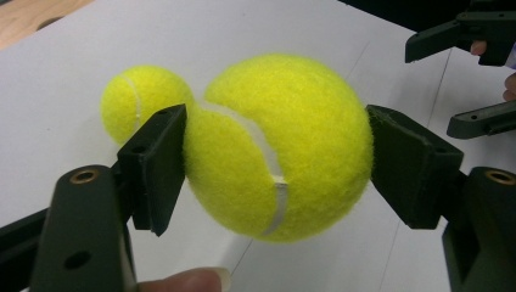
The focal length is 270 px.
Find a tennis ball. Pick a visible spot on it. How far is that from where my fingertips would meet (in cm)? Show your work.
Where the fingertips would meet: pixel (269, 134), depth: about 10.8 cm
Tennis ball: pixel (278, 147), depth: about 6.2 cm
Forward = object depth - fingertip depth = 6.2 - 10.8 = -4.6 cm
Right of the fingertips: about 0.0 cm
Down from the fingertips: about 0.5 cm
Straight-line distance = sqrt(forward^2 + right^2 + down^2) = sqrt((-4.6)^2 + 0.0^2 + 0.5^2) = 4.6 cm
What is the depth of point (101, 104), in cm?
17.7
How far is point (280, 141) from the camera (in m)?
0.06
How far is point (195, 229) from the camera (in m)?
0.19
